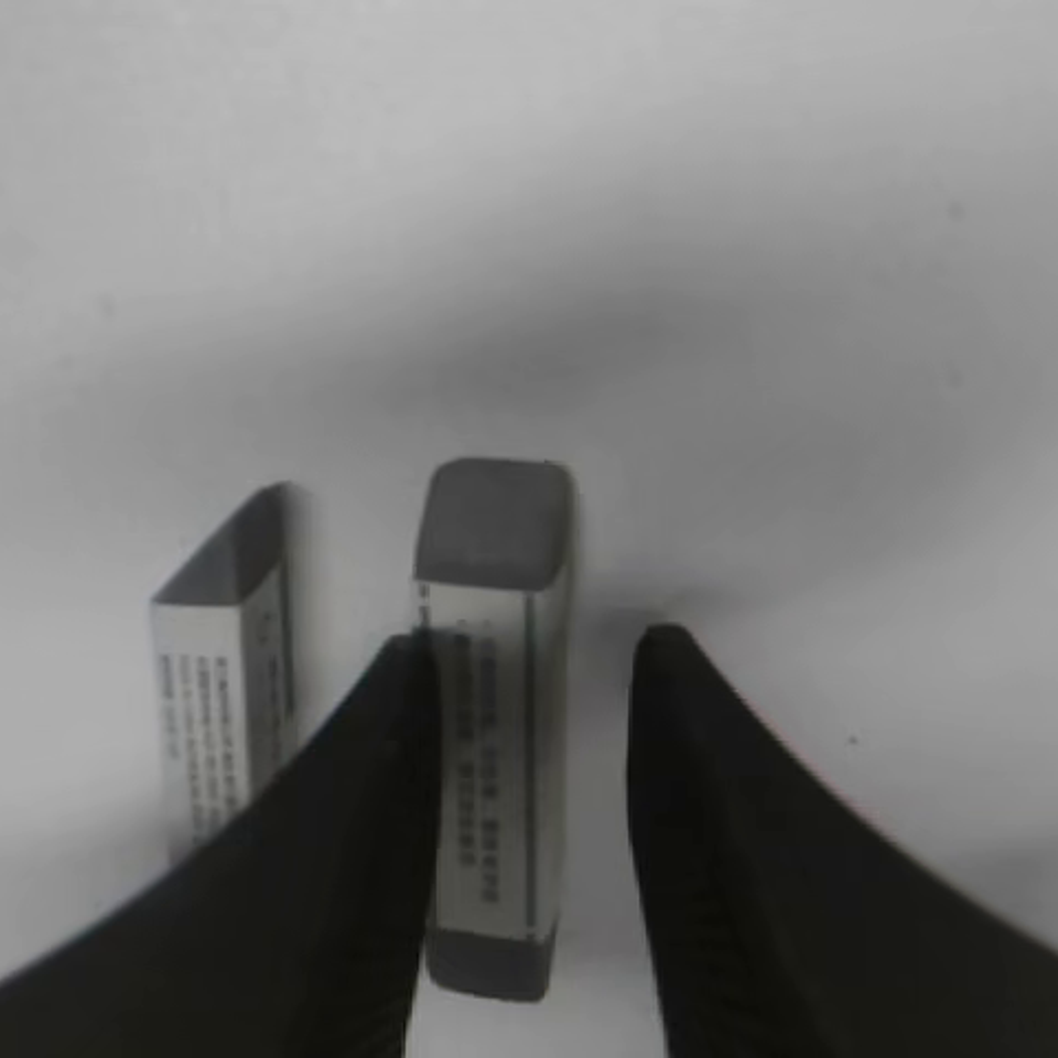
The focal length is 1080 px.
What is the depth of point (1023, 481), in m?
0.120
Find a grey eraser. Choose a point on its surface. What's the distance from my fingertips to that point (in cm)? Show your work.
Where the fingertips would meet: at (538, 714), depth ≈ 12.1 cm
Grey eraser: at (494, 730), depth ≈ 12.1 cm
Forward = object depth - fingertip depth = 12.1 - 12.1 = 0.0 cm
Right of the fingertips ≈ -0.5 cm
Down from the fingertips ≈ 0.2 cm
Straight-line distance = √(forward² + right² + down²) = √(0.0² + (-0.5)² + 0.2²) = 0.5 cm
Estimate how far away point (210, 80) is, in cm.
11.0
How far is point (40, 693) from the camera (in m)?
0.134
